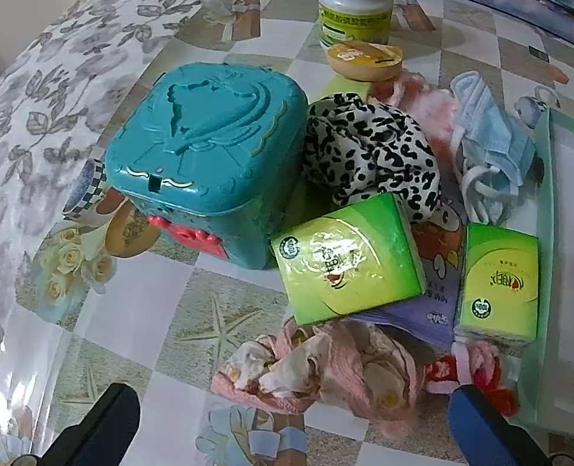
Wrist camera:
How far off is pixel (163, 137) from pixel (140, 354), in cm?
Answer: I'd say 12.3 cm.
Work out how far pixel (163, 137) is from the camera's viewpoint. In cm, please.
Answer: Its depth is about 14.6 cm.
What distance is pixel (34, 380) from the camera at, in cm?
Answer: That's 18.2 cm.
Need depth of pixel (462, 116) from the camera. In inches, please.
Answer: 8.0 in or so.
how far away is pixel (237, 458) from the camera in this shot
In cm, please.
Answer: 16.2 cm.
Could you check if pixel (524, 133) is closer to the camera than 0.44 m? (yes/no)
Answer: Yes.
